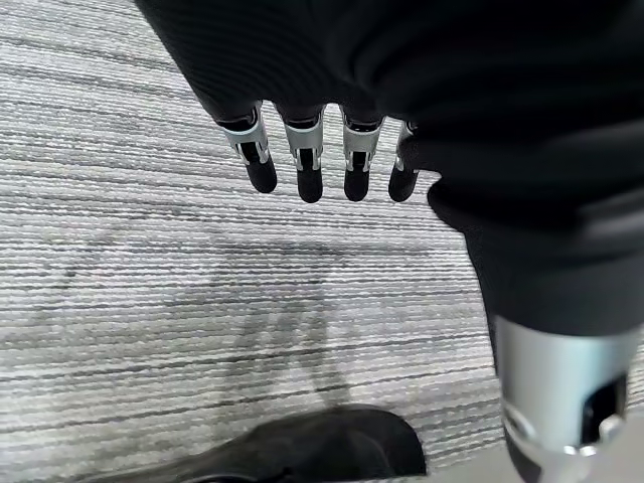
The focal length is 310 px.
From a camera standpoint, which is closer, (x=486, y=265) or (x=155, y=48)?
(x=486, y=265)

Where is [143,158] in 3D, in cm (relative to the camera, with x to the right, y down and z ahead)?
(-16.4, -8.9, 27.8)

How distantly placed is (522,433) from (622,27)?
0.077 metres

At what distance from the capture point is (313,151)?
133 mm

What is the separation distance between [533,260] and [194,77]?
8.4cm

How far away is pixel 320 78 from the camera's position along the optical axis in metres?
0.073

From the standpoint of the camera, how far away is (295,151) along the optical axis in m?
0.133

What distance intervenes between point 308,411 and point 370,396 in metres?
0.050

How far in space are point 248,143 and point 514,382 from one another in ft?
0.380

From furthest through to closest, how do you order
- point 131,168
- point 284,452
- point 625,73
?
point 131,168 > point 284,452 > point 625,73

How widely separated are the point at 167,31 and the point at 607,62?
0.250 feet

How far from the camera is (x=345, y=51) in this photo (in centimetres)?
6.0

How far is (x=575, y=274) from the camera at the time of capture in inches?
2.03

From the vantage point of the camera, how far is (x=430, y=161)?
0.212 ft

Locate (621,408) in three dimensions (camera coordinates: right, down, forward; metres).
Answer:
(0.058, 0.029, 0.062)

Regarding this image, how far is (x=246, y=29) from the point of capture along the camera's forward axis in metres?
0.060

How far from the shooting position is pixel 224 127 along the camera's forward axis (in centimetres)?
10.8

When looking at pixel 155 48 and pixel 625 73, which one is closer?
pixel 625 73

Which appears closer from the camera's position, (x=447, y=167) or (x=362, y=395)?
(x=447, y=167)

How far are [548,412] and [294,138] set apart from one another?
114mm

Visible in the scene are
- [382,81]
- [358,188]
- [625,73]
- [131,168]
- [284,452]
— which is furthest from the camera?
[131,168]

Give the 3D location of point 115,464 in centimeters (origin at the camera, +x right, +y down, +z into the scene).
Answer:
(-12.9, 12.4, 18.9)

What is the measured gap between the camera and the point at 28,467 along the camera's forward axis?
0.177 m
